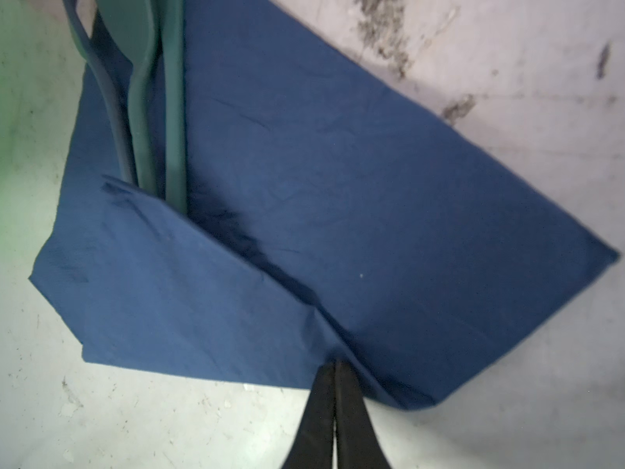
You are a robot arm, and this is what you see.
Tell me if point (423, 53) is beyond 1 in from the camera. yes
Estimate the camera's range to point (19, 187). about 7.5 in
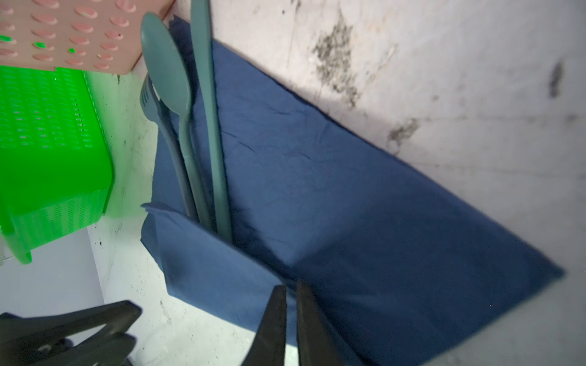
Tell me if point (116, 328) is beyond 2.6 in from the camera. yes
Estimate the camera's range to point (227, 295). about 5.1 in
